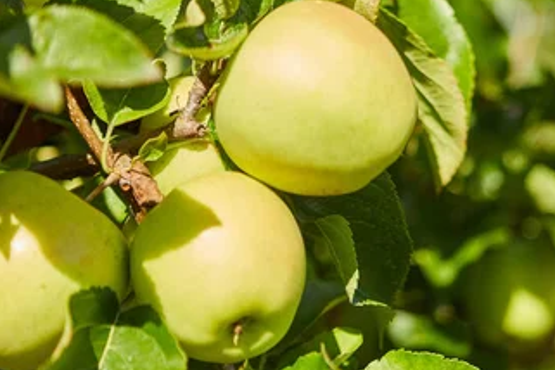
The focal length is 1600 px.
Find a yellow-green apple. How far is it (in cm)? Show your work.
Pixel: (315, 101)
Endpoints: (216, 128), (408, 75)
Size in the image = sqrt((408 - 216)^2 + (128 - 75)^2) = 199 px
Physical size ≈ 7.4 cm
Distance = focal length * physical size / size in the image = 1600 * 7.4 / 199 = 59.5 cm
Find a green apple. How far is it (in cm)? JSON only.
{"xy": [19, 268], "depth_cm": 57.7}
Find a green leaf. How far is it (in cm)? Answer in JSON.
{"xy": [52, 56], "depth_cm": 53.4}
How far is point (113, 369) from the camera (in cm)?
58.0
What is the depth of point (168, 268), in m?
0.584
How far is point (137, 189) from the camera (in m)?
0.610
